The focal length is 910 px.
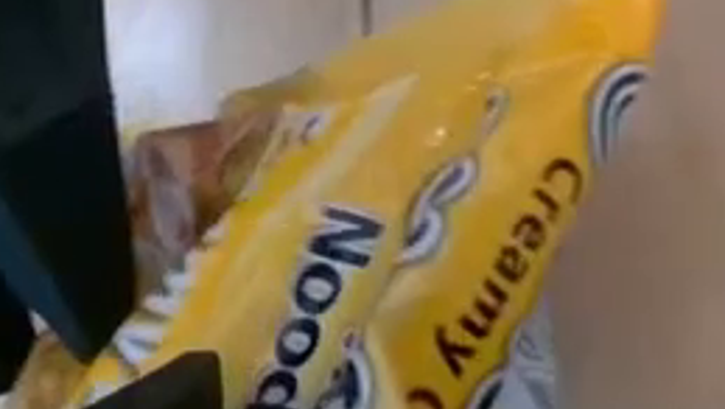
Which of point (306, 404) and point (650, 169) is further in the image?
point (650, 169)

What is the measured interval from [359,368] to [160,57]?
13.0 cm

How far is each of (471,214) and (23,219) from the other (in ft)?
0.221

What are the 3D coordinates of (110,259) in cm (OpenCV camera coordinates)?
(-3.8, 0.8, 14.1)

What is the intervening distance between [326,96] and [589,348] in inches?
1.95

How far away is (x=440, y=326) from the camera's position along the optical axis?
0.325 feet

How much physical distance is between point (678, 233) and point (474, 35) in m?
0.037

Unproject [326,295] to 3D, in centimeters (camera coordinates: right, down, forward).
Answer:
(-0.4, 1.0, 10.5)

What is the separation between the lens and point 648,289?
118mm

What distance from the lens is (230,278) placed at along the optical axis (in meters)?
0.113

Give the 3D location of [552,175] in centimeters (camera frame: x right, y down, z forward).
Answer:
(2.2, -0.3, 10.4)

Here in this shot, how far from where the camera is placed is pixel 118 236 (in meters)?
0.142

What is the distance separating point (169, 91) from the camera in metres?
0.202

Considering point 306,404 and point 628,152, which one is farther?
point 628,152

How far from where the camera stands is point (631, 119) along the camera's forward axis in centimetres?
12.8

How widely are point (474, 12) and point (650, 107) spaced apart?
0.029m

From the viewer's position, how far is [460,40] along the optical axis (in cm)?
11.8

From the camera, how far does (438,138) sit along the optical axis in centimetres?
11.0

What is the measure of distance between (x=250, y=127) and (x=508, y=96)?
0.042 meters

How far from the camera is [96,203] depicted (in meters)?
0.139
